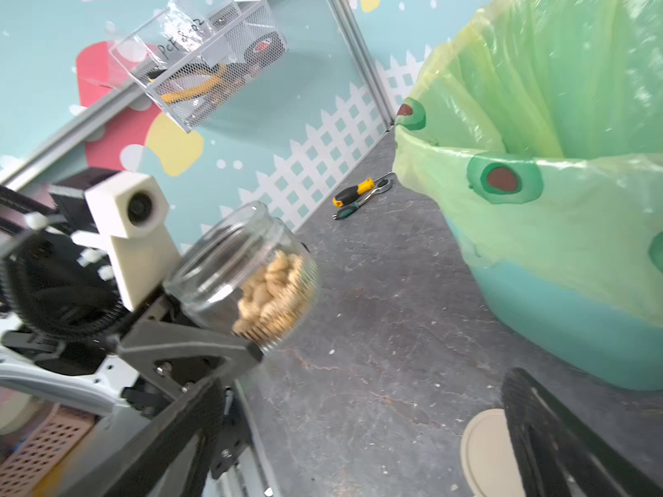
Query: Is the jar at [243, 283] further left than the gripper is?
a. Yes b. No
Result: a. Yes
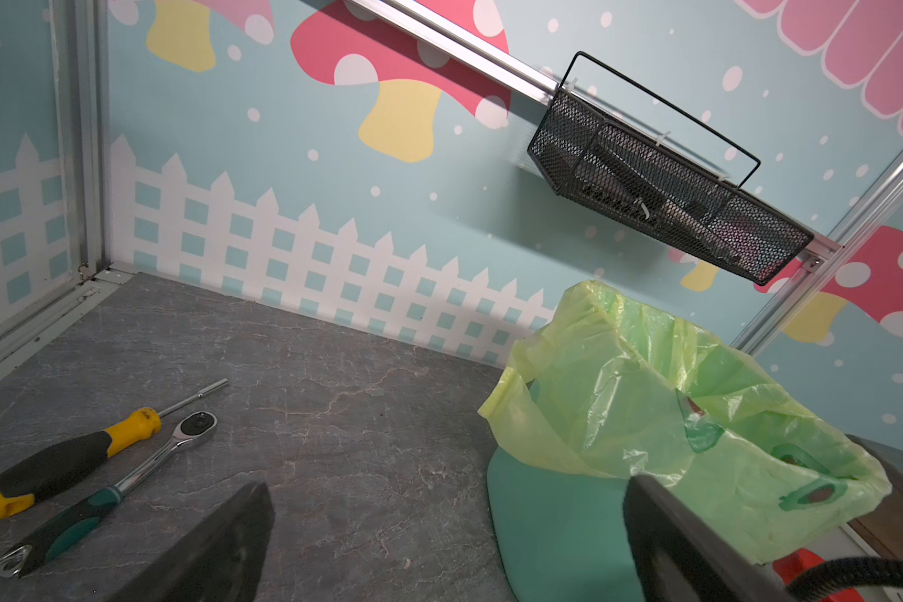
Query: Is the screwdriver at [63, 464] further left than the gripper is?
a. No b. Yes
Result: b. Yes
